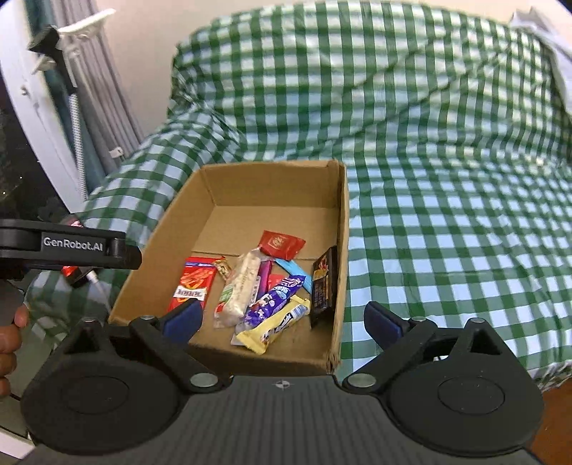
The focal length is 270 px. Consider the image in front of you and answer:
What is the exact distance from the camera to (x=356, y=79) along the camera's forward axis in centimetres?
59.4

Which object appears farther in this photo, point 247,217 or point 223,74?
point 223,74

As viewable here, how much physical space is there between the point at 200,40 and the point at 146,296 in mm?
695

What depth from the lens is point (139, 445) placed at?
0.106 feet

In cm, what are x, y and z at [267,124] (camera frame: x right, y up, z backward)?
(-4.7, 32.2, -70.4)

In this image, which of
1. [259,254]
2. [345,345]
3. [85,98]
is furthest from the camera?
[85,98]

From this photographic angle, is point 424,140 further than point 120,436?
Yes

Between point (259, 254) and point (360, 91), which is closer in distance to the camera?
point (259, 254)

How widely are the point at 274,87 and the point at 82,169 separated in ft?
2.10

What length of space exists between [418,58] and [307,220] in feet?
1.79

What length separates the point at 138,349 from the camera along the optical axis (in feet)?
0.24

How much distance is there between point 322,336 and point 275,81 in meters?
0.63

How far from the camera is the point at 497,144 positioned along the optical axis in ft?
1.89

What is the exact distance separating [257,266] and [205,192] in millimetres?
216

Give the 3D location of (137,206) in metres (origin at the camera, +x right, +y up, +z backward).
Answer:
(-0.257, 0.057, -0.420)

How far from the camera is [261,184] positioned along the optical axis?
504 mm

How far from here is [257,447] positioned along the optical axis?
3.7 centimetres

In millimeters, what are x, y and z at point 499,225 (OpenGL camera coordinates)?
(458, 29, -434)

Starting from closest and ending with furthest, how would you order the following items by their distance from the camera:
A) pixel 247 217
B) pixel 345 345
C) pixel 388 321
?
pixel 388 321 < pixel 345 345 < pixel 247 217

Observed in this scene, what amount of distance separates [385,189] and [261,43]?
0.51m

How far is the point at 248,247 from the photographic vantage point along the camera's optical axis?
47.0 cm

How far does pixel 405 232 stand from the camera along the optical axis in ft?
1.56

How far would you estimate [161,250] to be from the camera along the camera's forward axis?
39.5cm
